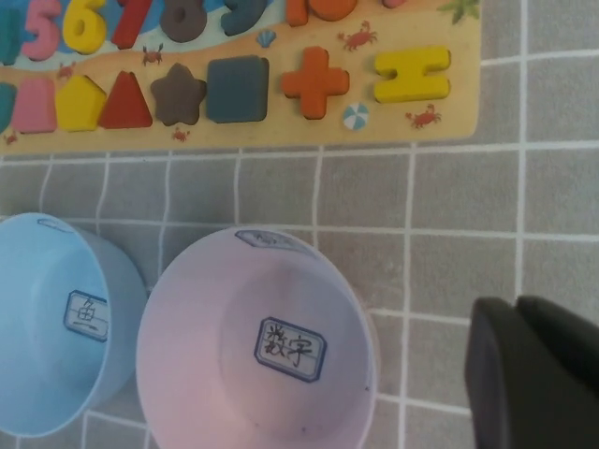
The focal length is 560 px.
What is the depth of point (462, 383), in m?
0.253
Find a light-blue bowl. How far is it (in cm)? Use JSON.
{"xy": [73, 292], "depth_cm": 35.5}
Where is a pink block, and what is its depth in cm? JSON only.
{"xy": [34, 114], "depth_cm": 37.9}
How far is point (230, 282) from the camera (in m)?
0.300
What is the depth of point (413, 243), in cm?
26.8
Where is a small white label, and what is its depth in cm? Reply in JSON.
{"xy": [86, 315], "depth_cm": 34.9}
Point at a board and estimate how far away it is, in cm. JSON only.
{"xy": [269, 107], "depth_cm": 30.5}
